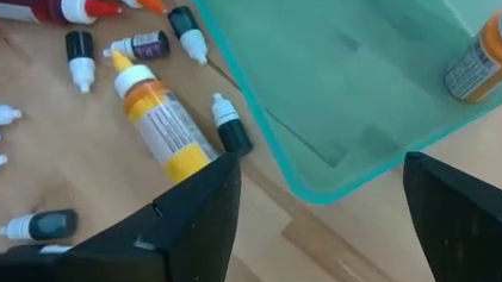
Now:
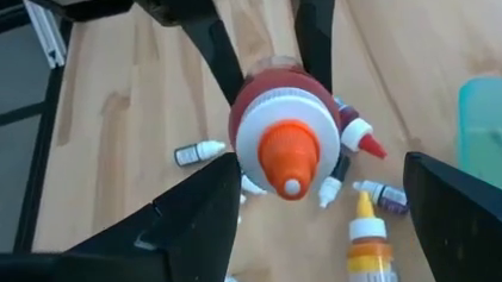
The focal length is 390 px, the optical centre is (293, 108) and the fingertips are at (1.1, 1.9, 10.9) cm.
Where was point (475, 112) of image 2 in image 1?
out of view
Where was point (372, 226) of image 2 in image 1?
[135, 73]
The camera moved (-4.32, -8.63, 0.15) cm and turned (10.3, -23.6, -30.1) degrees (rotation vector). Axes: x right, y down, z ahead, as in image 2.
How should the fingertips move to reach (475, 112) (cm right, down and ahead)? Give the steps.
Match in image 1: out of view, so can't triangulate
Depth ≈ 32.9 cm
Right of the camera = (x − centre x) × depth ÷ focal length = (475 − 293) × 32.9 ÷ 390 = 15.4 cm
Down from the camera = (y − centre y) × depth ÷ focal length = (112 − 108) × 32.9 ÷ 390 = 0.3 cm
Offset = (right, down, depth) − fingertips = (15.4, 0.3, 32.9) − (1.1, 1.9, 10.9) = (14.3, -1.6, 22.0) cm
Between the fingers? no
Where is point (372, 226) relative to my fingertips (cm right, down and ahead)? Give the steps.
Match in image 1: (135, 73)
Lens distortion: small
Corrected for the turn = (135, 73) rotated by (-10.3, 23.6, 30.1) degrees = (316, 112)
Disparity in y = 112 − 226 = -114 px
Pixels from centre = 112 − 108 = 4 px
Depth = (focal length × move down − pixels from centre × move ahead) ÷ disparity = (390 × (-8.63) − 4 × 0.15) ÷ (-114) = (-3365.7 − 0.6) ÷ (-114) = -3366.3 ÷ (-114) = 29.5 cm
Right of the camera = (x − centre x) × depth ÷ focal length = (372 − 293) × 29.5 ÷ 390 = 6.0 cm
Down from the camera = (y − centre y) × depth ÷ focal length = (226 − 108) × 29.5 ÷ 390 = 8.9 cm
Offset = (right, down, depth) − fingertips = (6.0, 8.9, 29.5) − (1.1, 1.9, 10.9) = (4.9, 7.0, 18.6) cm
Between the fingers? no
